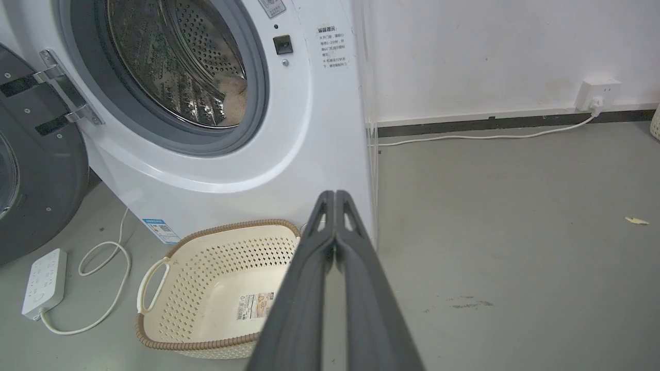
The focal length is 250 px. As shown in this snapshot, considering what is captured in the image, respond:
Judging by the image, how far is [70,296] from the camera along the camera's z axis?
68.3cm

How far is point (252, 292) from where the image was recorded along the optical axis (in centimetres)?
58.4

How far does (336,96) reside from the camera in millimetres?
341

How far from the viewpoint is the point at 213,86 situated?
1.922 feet

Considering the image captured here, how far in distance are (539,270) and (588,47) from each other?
0.663 m

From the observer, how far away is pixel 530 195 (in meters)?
0.647

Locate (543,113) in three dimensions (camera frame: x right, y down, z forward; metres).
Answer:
(0.699, -0.225, 0.793)

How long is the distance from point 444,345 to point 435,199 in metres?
0.370

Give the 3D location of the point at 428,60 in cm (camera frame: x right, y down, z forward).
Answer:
(31.0, -37.7, 76.6)

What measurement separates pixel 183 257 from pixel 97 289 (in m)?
0.383

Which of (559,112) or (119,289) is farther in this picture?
(559,112)

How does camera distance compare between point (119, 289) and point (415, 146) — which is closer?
point (119, 289)

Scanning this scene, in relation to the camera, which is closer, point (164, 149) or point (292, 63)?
point (292, 63)

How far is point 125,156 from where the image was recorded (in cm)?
51.0

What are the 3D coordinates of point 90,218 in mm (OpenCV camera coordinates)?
(-925, 140, 956)

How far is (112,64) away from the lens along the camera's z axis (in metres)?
0.449

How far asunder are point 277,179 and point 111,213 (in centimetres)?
89.5

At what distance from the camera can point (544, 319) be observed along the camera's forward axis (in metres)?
0.443

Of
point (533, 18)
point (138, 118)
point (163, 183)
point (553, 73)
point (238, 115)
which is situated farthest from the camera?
point (553, 73)

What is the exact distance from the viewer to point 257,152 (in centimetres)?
45.7

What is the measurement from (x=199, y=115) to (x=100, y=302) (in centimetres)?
57.4

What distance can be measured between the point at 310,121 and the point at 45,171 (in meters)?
0.487

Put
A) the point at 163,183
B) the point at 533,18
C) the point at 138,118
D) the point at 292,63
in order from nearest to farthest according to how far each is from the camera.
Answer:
the point at 292,63 < the point at 138,118 < the point at 163,183 < the point at 533,18
